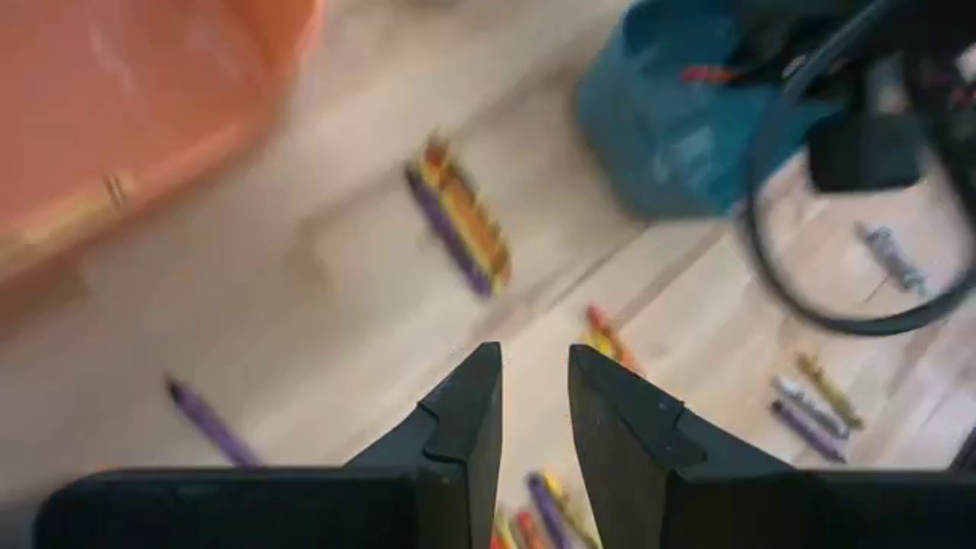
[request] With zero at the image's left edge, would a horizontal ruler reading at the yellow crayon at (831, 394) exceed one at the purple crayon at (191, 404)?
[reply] Yes.
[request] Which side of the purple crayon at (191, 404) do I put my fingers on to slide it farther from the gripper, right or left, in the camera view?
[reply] Right.
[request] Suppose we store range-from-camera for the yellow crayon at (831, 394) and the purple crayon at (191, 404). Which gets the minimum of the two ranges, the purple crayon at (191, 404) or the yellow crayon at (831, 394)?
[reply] The purple crayon.
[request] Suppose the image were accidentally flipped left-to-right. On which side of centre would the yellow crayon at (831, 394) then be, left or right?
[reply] Left.
